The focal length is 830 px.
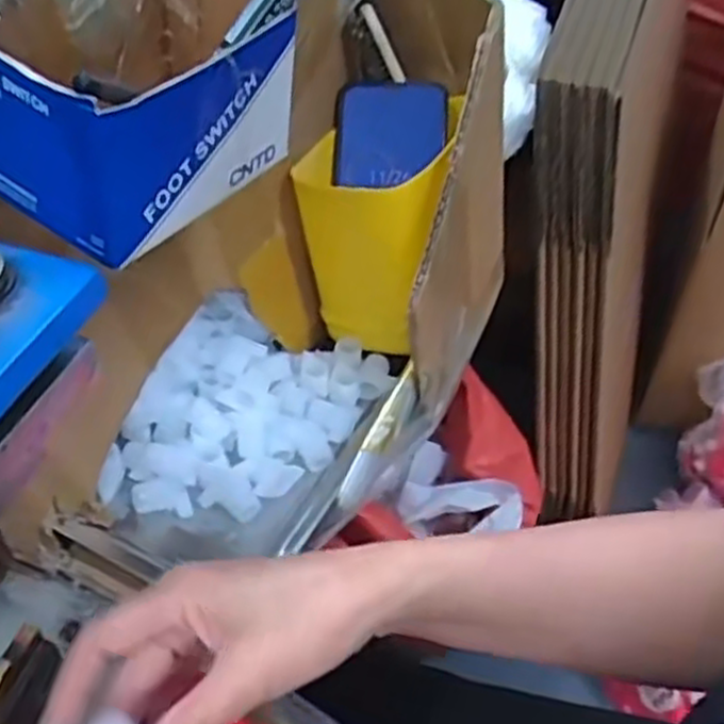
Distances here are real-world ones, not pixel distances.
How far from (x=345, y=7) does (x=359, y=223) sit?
174 millimetres

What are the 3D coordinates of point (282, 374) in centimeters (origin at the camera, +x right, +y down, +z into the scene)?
(-5.4, 0.8, 55.9)

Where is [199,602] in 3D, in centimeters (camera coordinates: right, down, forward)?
(-6.5, 9.7, 32.6)

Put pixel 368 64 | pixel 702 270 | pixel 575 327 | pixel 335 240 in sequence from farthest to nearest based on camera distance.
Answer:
pixel 702 270, pixel 575 327, pixel 368 64, pixel 335 240

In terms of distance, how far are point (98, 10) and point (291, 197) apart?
188 millimetres

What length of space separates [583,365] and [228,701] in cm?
80.1

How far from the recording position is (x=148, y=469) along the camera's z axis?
1.602ft

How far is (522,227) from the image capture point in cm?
117.4

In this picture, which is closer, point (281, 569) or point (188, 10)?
point (281, 569)

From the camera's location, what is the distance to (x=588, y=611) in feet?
1.214

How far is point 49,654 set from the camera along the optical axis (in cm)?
39.5

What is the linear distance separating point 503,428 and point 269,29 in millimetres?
802

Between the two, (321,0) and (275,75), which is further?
(321,0)

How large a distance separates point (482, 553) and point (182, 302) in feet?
0.785

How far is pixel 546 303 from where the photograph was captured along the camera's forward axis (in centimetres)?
96.3

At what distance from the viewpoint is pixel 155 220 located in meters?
0.337

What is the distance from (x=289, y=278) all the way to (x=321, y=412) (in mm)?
96

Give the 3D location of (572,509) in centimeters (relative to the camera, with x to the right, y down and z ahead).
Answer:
(28.1, 19.8, 112.6)

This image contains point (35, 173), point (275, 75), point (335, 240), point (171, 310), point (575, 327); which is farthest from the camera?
point (575, 327)

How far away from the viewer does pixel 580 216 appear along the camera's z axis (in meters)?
0.841

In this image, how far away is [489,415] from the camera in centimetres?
107.3

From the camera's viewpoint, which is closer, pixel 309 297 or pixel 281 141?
pixel 281 141

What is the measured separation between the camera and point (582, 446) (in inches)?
43.05
